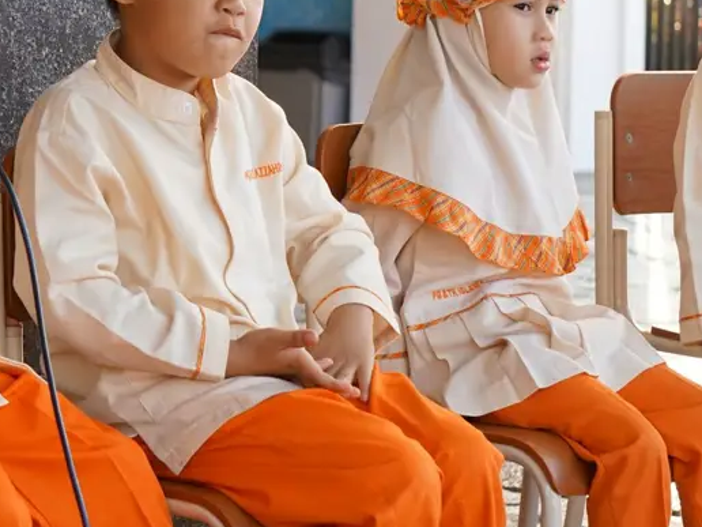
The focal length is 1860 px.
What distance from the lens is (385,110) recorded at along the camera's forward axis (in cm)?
237

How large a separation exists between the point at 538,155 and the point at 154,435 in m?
0.70

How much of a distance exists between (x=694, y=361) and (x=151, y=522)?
2731 millimetres

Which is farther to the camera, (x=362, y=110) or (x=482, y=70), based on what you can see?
(x=362, y=110)

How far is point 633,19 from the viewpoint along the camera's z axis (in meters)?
7.89

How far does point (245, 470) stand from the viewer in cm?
188

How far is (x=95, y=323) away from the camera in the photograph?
1.91 metres

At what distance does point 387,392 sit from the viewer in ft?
6.78

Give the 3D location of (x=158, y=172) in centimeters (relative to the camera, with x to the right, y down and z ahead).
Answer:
(-21, -10, 202)

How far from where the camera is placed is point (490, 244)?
7.53 feet

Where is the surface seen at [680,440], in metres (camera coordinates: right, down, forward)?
(0.39, 0.21, 2.21)

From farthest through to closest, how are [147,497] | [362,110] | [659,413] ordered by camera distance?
1. [362,110]
2. [659,413]
3. [147,497]

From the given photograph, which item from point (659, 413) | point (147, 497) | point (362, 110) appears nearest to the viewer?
point (147, 497)

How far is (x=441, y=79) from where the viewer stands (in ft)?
7.64

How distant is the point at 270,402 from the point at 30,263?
0.30 metres

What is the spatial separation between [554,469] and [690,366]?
2.21m

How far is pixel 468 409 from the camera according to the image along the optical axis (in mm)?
2200

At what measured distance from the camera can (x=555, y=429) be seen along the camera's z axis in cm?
217

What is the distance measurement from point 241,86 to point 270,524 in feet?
1.87

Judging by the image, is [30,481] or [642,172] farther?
[642,172]

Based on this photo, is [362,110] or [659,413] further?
[362,110]

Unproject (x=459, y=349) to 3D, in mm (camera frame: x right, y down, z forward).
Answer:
(131, 104, 2274)

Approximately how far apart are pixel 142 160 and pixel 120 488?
382 mm
